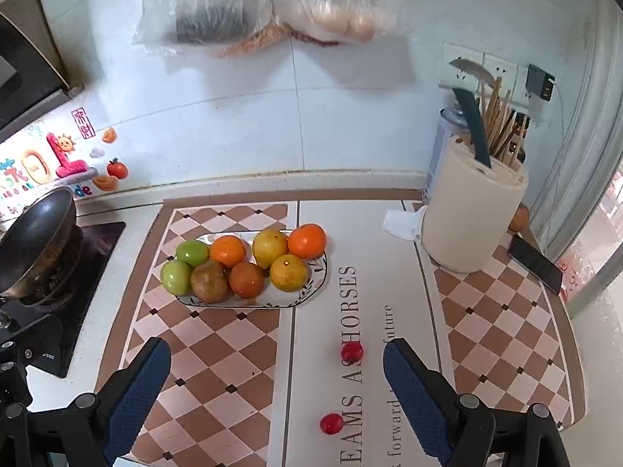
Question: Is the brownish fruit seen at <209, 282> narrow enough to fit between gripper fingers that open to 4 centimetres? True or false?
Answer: false

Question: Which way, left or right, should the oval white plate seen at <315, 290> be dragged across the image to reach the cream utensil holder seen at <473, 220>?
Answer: right

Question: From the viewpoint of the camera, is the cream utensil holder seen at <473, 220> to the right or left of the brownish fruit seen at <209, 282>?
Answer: right

